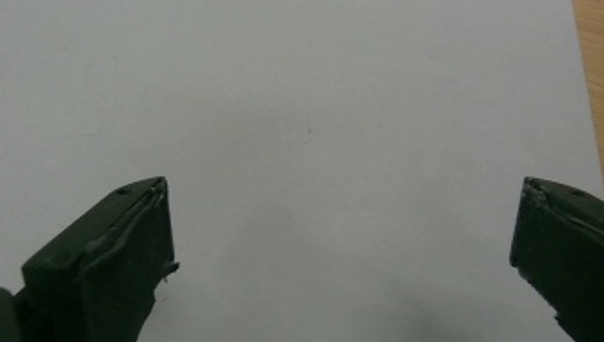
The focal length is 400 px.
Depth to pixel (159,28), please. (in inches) The camera is 7.0 inches from pixel (159,28).
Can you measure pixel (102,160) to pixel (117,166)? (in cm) Best guess: 0.6 centimetres.
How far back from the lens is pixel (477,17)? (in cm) About 20.6 centimetres from the camera.
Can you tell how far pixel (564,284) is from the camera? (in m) It's about 0.077 metres away.
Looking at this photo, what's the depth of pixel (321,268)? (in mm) It's 126 millimetres away.
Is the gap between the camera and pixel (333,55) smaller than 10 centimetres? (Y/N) N.
